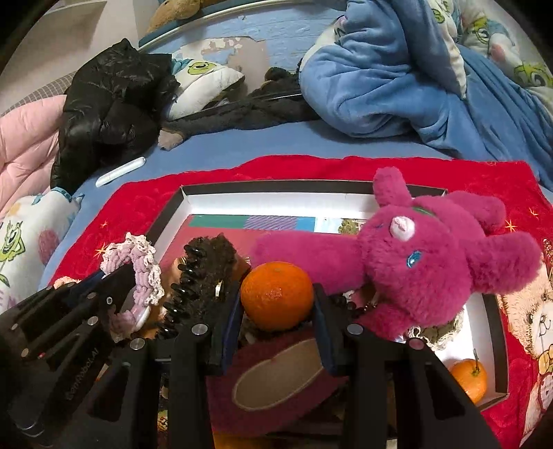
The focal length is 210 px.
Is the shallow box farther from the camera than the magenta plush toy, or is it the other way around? the shallow box
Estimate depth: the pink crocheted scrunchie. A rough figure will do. roughly 5in
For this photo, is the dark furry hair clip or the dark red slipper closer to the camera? the dark red slipper
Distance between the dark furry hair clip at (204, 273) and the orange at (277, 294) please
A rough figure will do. roughly 2in
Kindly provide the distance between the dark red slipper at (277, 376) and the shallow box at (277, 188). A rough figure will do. roughly 7in
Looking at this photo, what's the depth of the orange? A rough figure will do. roughly 4in
